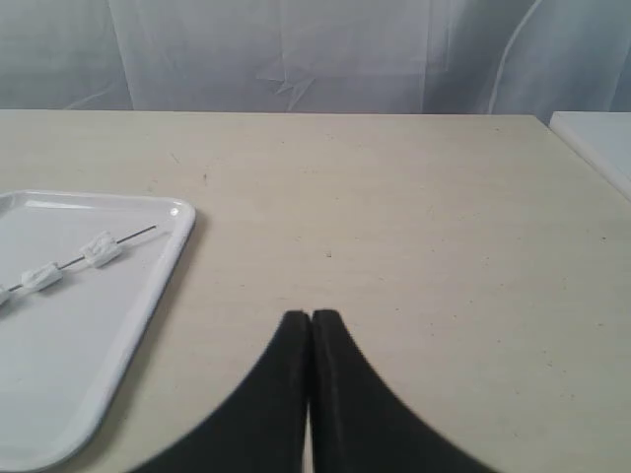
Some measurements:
- gripper advance to level with the metal skewer (cm): 31.0
- the metal skewer lateral position vs fingertips (cm): left: 14.2
